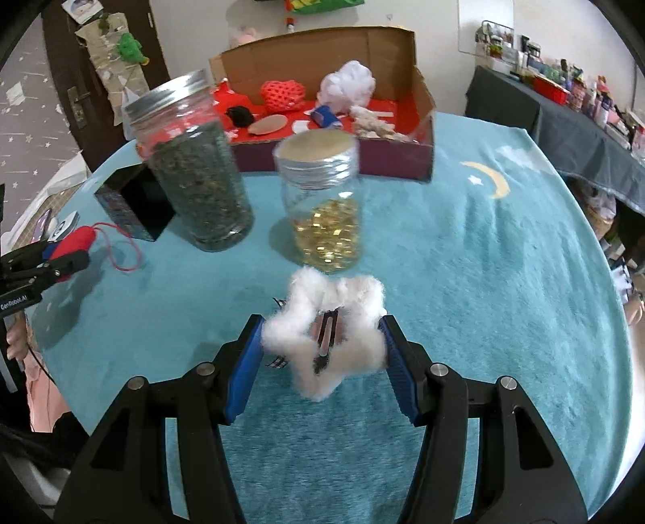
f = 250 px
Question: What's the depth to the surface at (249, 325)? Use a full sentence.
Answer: The distance from the camera to the surface at (249, 325) is 10.3cm.

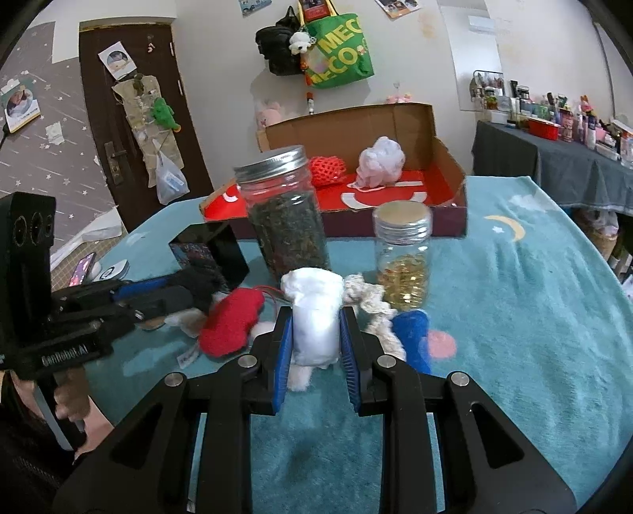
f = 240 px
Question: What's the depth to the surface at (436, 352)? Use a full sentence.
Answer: The distance from the camera to the surface at (436, 352) is 14.2cm.

